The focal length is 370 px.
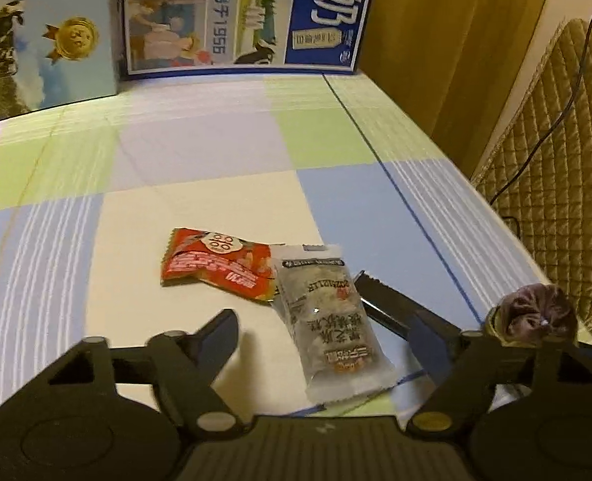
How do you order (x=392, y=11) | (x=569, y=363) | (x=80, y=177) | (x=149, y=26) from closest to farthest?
(x=569, y=363) < (x=80, y=177) < (x=149, y=26) < (x=392, y=11)

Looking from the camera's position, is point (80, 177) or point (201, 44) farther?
point (201, 44)

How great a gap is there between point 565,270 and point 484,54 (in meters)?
0.450

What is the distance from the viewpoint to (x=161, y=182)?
25.5cm

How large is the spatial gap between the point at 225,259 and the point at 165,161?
0.123 metres

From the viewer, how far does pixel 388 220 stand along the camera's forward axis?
0.256 meters

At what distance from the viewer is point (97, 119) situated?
305 millimetres

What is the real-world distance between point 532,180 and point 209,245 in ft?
2.166

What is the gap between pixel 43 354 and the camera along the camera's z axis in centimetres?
15.7

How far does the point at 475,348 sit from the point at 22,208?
0.290 metres

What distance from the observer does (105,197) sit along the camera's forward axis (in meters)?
0.238

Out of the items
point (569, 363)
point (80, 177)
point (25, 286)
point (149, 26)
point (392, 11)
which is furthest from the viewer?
point (392, 11)

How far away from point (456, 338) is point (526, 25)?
0.780m

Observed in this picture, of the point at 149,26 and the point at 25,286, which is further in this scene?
the point at 149,26

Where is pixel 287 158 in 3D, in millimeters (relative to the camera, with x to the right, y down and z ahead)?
(-7, -65, 291)

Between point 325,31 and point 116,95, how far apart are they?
0.803ft

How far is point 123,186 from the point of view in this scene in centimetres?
24.7

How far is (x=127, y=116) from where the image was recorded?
0.311 metres

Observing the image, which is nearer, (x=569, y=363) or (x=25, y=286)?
(x=569, y=363)

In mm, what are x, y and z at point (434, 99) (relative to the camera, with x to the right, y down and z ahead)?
(262, -269, 635)

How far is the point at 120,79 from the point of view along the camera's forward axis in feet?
1.175

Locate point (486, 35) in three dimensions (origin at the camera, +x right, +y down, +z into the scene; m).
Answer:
(0.356, -0.389, 0.555)

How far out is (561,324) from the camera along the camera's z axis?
0.140m
